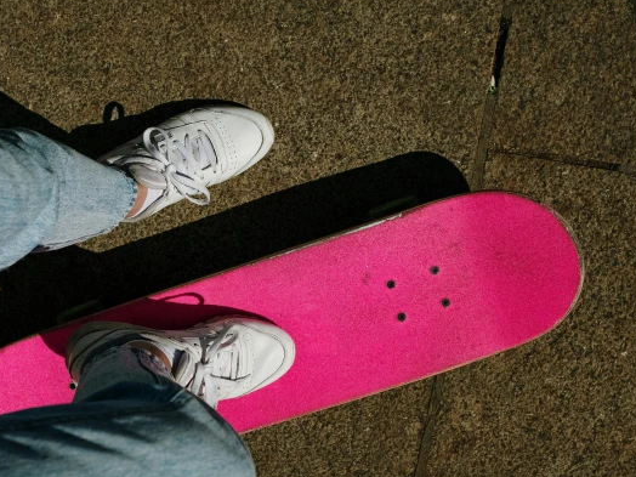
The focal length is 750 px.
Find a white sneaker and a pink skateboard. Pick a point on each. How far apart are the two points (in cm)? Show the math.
White sneaker: pixel (200, 352), depth ≈ 84.9 cm
Pink skateboard: pixel (344, 308), depth ≈ 89.6 cm
Gap in the image plane ≈ 17.3 cm
Depth gap = 89.6 - 84.9 = 4.7 cm
Straight-line distance = √(gap in the image plane² + depth gap²) = √(17.3² + 4.7²) = 17.9 cm
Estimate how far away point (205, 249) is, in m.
0.938
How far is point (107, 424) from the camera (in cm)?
60.0
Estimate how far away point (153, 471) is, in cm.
59.7
